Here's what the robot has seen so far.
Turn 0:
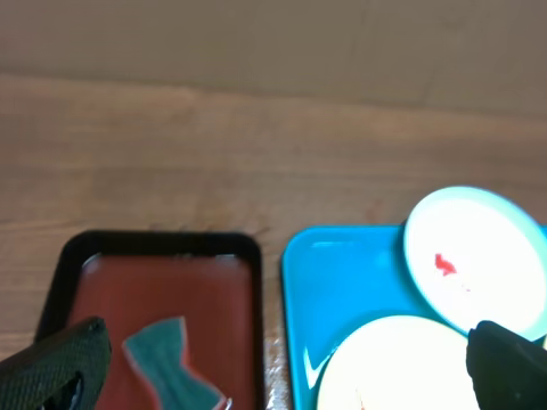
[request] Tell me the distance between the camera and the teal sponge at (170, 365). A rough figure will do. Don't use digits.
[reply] three hundred ten millimetres
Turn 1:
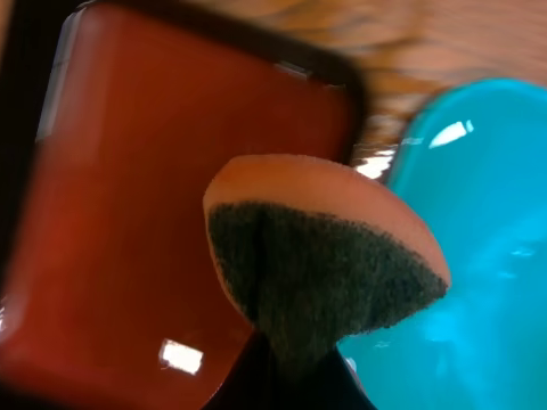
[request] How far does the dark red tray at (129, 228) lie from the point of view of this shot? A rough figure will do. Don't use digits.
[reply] two hundred thirty-five millimetres
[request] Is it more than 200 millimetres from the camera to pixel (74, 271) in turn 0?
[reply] yes
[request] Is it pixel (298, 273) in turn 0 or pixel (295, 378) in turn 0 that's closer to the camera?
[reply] pixel (295, 378) in turn 0
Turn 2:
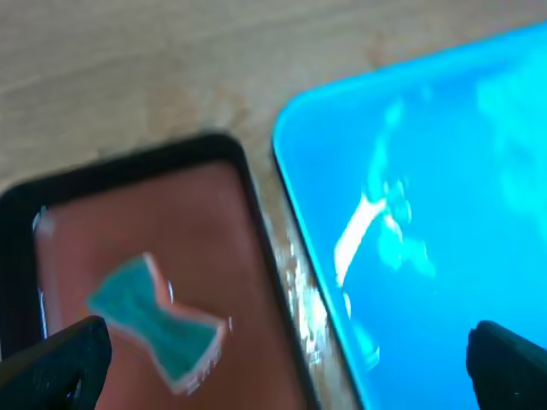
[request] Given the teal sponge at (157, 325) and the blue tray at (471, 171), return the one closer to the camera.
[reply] the teal sponge
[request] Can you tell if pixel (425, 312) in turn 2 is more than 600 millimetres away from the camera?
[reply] no
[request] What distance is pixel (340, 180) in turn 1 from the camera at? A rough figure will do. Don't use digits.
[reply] eighty-one millimetres
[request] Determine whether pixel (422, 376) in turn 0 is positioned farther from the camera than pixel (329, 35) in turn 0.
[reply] no
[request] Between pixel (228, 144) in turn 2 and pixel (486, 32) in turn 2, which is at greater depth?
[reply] pixel (486, 32) in turn 2
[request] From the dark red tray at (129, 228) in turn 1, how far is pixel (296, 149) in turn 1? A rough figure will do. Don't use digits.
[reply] one hundred fifteen millimetres
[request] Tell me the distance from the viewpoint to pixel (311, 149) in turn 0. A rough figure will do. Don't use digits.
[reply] five hundred eighteen millimetres
